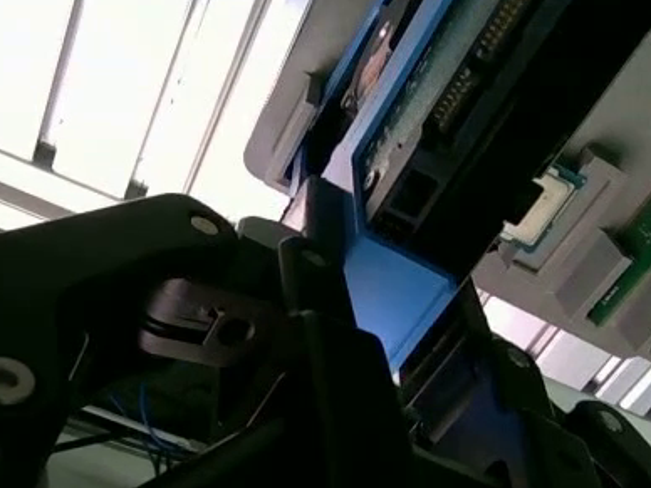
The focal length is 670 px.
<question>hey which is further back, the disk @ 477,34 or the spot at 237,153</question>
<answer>spot at 237,153</answer>
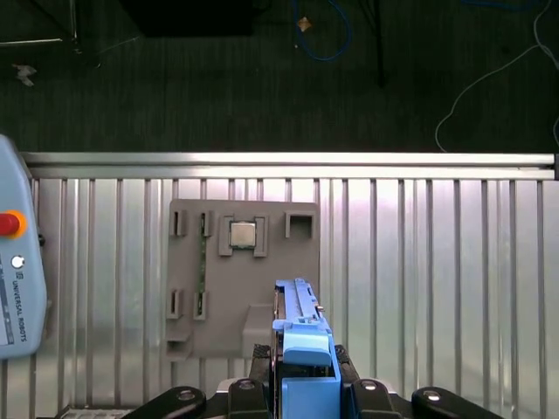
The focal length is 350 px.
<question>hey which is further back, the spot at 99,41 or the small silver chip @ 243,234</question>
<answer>spot at 99,41</answer>
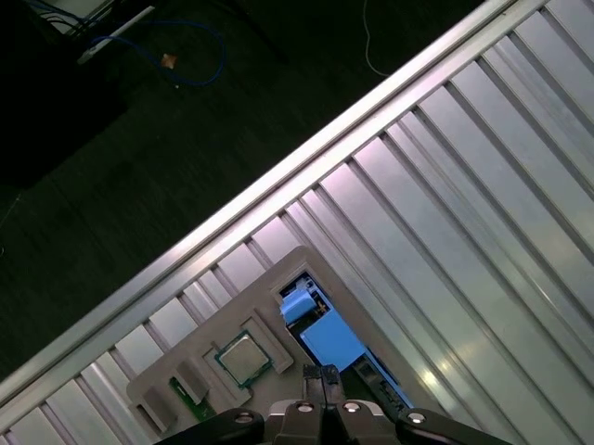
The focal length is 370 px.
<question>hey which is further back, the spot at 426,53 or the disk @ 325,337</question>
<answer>spot at 426,53</answer>
